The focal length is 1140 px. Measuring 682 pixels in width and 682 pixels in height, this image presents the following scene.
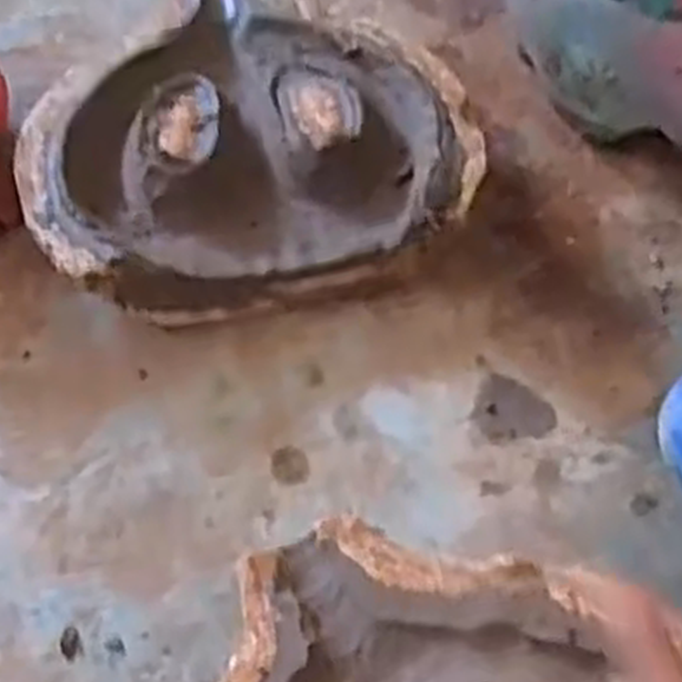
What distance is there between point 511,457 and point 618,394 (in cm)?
7.3

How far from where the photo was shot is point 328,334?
2.245ft

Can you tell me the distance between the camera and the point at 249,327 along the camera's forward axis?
687 millimetres

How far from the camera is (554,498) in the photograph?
0.631 m

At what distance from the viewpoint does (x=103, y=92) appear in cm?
73.2

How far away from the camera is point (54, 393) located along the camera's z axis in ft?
2.188

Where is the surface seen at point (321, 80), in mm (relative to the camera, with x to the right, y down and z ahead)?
(-12, -165, 733)

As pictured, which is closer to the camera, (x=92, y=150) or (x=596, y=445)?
(x=596, y=445)

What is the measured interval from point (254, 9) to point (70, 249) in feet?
0.768

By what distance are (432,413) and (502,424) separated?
40mm

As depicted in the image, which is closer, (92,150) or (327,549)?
(327,549)

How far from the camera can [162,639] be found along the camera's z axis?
1.929ft

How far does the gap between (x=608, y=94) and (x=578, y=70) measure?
24 mm

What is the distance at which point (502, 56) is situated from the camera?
2.670 ft

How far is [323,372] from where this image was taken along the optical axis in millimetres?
676

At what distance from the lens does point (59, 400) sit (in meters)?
0.666

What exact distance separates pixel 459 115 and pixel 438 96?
0.058ft

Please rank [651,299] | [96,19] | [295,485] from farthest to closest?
[96,19]
[651,299]
[295,485]

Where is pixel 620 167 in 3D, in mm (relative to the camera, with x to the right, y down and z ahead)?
(183, -113, 762)

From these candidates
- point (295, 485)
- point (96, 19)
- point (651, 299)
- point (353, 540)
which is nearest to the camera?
point (353, 540)

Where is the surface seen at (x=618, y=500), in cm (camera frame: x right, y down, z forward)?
(15.2, 8.8, 63.0)

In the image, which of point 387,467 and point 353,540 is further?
point 387,467

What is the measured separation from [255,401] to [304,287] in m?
0.076
